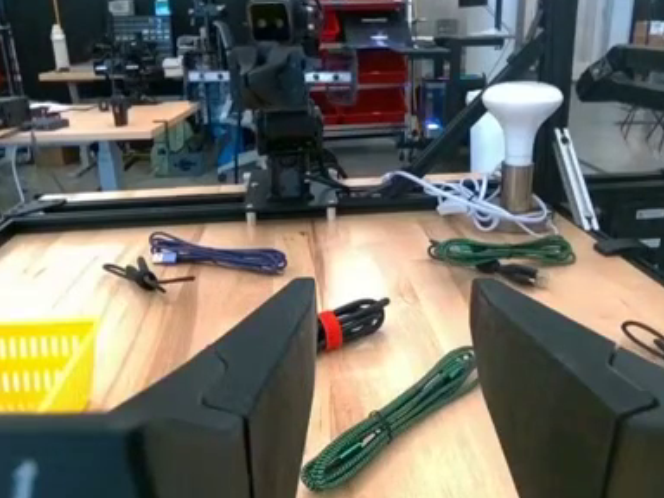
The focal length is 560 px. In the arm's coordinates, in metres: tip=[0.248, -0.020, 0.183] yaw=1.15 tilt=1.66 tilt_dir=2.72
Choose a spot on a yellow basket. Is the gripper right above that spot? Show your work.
Yellow basket: at (2, 367)
Going straight down, the gripper lands: below the image
Error right in the image ≈ -0.257 m
Error up in the image ≈ 0.250 m
Image right, in the arm's axes = (cos(yaw), sin(yaw)) = (cos(1.15), sin(1.15)) = (0.408, 0.913)
Image up, in the arm's axes = (-sin(yaw), cos(yaw)) = (-0.913, 0.408)
Move = error right × image right + error up × image up = -0.257 × (0.408, 0.913) + 0.250 × (-0.913, 0.408) = (-0.333, -0.133) m
Goal = tip + move = (0.248, -0.020) + (-0.333, -0.133) = (-0.085, -0.153) m
Distance to move = √((-0.333)² + (-0.133)²) = 0.359 m
Lined up (within 0.02 m)? 0.359 ≥ 0.02, so no
